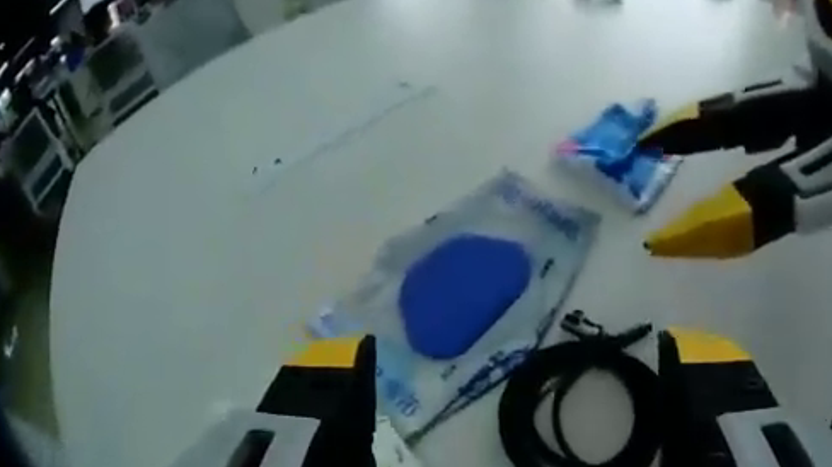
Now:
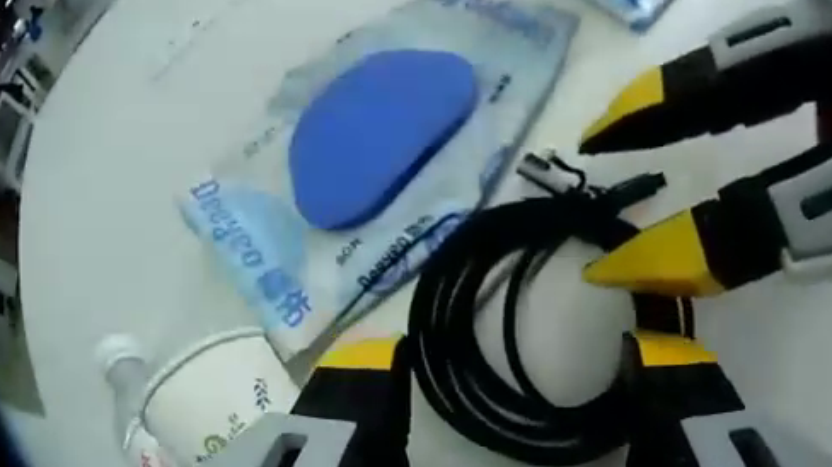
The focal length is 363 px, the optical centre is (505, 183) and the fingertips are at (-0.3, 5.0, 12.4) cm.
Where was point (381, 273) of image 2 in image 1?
[472, 385]
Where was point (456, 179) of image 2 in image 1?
[520, 328]
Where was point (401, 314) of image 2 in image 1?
[488, 409]
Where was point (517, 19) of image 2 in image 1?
[556, 217]
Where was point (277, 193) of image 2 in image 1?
[390, 329]
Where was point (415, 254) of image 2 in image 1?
[494, 374]
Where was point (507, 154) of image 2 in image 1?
[553, 314]
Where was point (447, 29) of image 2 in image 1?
[508, 222]
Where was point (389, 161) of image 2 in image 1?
[476, 315]
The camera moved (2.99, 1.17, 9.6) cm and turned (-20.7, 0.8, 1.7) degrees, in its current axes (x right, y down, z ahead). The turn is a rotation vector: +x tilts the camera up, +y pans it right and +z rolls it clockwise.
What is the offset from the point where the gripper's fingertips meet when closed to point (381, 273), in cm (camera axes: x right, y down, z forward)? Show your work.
Match in image 1: (472, 385)
Lens distortion: large, but it mostly cancels out here
Without the rotation = (472, 385) rotated by (20.7, -0.8, -1.7) degrees = (475, 238)
Disparity in x = 475 - 381 = 94 px
Pixels from centre = 475 - 505 = -30 px
Depth = (focal length × move right - pixels from centre × move ahead) / disparity = (363 × 2.99 - (-30) × 9.6) / 94 = (1085.37 - (-288)) / 94 = 1373.37 / 94 = 14.6 cm
Right of the camera ≈ -5.4 cm
Down from the camera ≈ 3.9 cm
From the fingertips = (right, down, depth) - fingertips = (-5.4, 3.9, 14.6) - (-0.3, 5.0, 12.4) = (-5.1, -1.1, 2.2) cm
Is that point where the fingertips would close? no
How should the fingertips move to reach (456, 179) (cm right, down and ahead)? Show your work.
Match in image 1: (520, 328)
Lens distortion: small
Without the rotation = (520, 328) rotated by (20.7, -0.8, -1.7) degrees = (516, 189)
Disparity in x = 516 - 456 = 60 px
Pixels from centre = 516 - 505 = 11 px
Depth = (focal length × move right - pixels from centre × move ahead) / disparity = (363 × 2.99 - 11 × 9.6) / 60 = (1085.37 - 105.6) / 60 = 979.77 / 60 = 16.3 cm
Right of the camera = (x - centre x) × depth / focal length = (456 - 505) × 16.3 / 363 = -2.2 cm
Down from the camera = (y - centre y) × depth / focal length = (179 - 183) × 16.3 / 363 = -0.2 cm
From the fingertips = (right, down, depth) - fingertips = (-2.2, -0.2, 16.3) - (-0.3, 5.0, 12.4) = (-1.9, -5.2, 3.9) cm
Is that point where the fingertips would close? no
